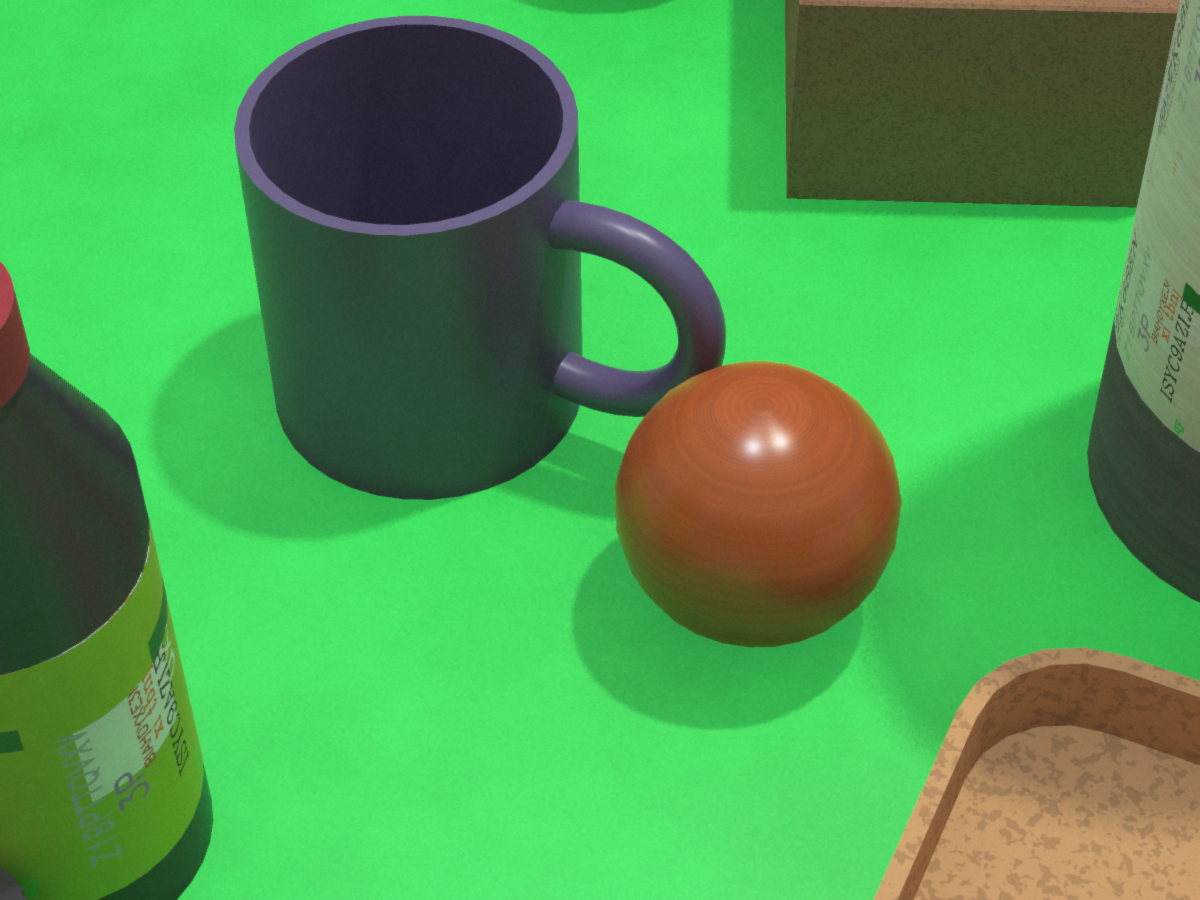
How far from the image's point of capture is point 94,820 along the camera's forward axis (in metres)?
0.410

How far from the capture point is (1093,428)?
0.511 meters

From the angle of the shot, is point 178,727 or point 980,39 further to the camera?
point 980,39

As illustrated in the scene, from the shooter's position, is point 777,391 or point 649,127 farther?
point 649,127

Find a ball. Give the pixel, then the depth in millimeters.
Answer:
(757, 504), 443 millimeters

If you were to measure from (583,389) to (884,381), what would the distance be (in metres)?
0.074

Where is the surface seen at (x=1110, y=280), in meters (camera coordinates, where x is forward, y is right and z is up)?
(0.556, 0.120, 0.040)

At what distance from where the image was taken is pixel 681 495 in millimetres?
448

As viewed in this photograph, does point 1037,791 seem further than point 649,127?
No

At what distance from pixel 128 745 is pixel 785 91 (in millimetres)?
276

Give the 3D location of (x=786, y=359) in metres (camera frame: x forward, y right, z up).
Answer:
(0.539, 0.042, 0.021)

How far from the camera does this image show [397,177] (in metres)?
0.530

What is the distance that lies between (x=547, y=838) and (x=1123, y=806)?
0.361ft

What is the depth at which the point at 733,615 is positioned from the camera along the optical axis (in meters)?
0.453

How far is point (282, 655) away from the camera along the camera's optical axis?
0.482m

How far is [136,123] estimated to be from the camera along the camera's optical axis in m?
0.598

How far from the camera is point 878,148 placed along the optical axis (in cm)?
56.2

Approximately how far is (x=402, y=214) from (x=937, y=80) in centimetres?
12.7
